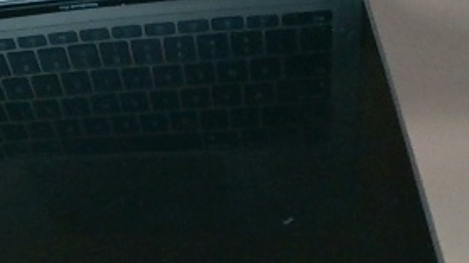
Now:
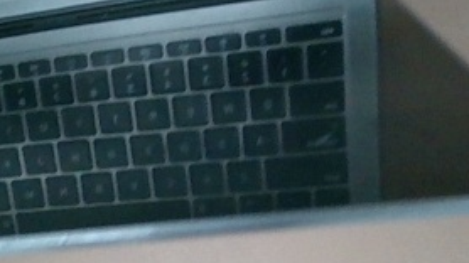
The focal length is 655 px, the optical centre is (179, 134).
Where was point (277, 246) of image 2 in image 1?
hidden
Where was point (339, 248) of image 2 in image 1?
hidden
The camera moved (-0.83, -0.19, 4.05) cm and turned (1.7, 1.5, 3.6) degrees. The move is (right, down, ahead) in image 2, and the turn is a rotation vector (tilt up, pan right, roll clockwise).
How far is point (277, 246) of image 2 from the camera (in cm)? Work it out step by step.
In image 1: hidden, so can't triangulate
Depth by eye ~ 38.9 cm
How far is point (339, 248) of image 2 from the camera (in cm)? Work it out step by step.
In image 1: hidden, so can't triangulate
Depth by eye ~ 38.7 cm
